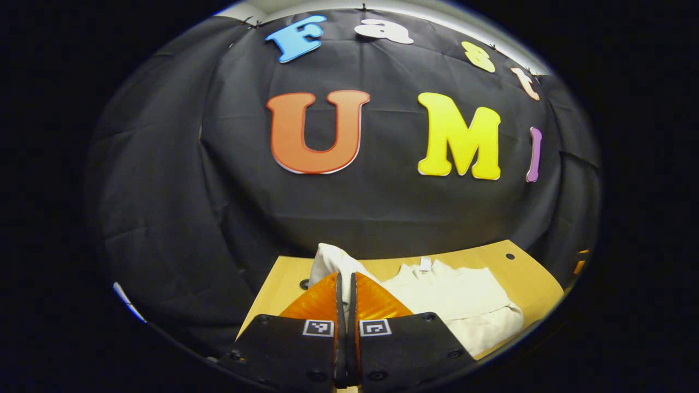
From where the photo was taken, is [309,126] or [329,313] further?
[309,126]

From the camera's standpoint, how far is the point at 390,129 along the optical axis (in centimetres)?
45.1

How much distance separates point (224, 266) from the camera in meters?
0.513

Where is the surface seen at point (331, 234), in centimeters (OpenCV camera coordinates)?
(-5.4, 12.5, 55.5)

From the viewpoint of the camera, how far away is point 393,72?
0.389 meters

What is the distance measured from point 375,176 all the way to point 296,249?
0.395m

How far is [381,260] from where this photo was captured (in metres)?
0.577

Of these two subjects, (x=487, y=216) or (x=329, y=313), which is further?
(x=487, y=216)

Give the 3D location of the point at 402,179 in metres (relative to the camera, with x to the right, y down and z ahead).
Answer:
(0.160, -0.073, 0.496)

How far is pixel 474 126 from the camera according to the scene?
0.419 metres

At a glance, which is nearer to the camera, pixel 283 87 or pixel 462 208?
pixel 283 87

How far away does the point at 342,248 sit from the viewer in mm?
574

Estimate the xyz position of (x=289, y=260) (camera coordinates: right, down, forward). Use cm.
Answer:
(-20.2, 22.9, 54.2)

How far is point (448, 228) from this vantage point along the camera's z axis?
1.797 feet

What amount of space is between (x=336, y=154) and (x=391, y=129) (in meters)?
0.180

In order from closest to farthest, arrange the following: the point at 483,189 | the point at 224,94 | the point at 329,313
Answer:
1. the point at 329,313
2. the point at 224,94
3. the point at 483,189

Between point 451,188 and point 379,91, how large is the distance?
16.14 inches

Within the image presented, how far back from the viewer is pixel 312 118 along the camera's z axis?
17.32 inches

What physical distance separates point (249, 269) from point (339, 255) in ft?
2.199

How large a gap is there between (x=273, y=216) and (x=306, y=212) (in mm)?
115

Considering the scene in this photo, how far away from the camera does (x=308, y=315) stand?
0.071 m

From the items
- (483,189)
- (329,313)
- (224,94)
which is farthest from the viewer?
(483,189)

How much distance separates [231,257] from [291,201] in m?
0.390
